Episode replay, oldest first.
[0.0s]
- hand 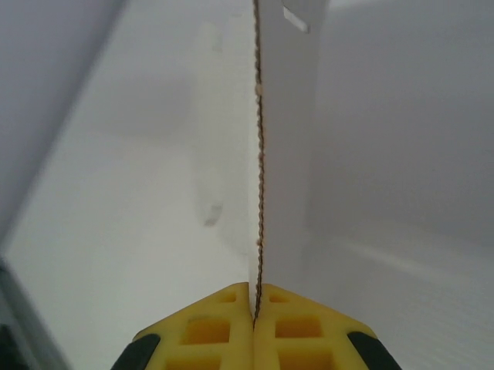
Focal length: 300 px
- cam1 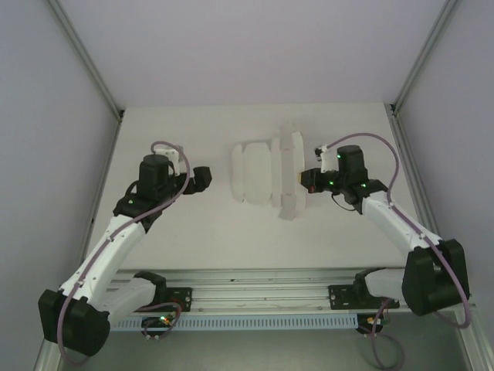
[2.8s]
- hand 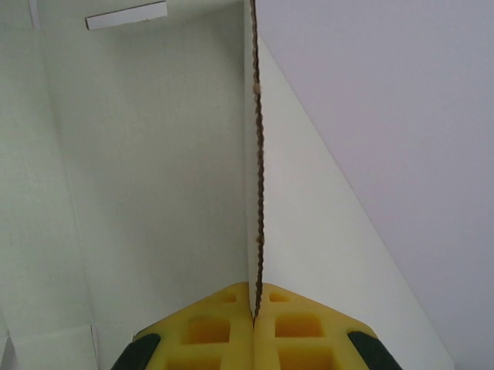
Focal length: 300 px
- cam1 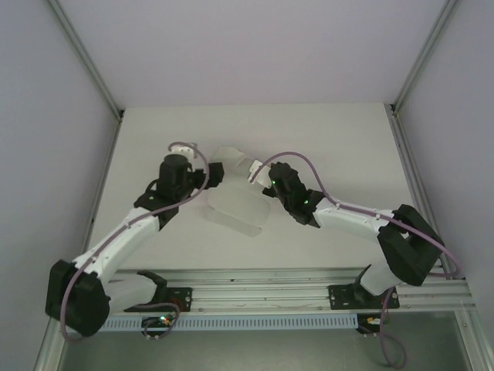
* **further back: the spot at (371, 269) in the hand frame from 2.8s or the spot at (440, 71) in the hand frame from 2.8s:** the spot at (371, 269) in the hand frame from 2.8s
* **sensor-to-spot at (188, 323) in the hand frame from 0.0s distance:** 6.9 cm
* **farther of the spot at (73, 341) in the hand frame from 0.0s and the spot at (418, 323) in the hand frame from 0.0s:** the spot at (73, 341) in the hand frame from 0.0s
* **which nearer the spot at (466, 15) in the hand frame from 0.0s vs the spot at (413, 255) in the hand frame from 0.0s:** the spot at (413, 255) in the hand frame from 0.0s
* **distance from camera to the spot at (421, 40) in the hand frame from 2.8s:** 38.5 cm
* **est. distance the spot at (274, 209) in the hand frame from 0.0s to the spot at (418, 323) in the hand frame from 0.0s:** 14.0 cm
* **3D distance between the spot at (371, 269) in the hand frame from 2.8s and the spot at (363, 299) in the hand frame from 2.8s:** 6.3 cm
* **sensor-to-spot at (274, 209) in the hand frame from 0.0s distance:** 28.2 cm
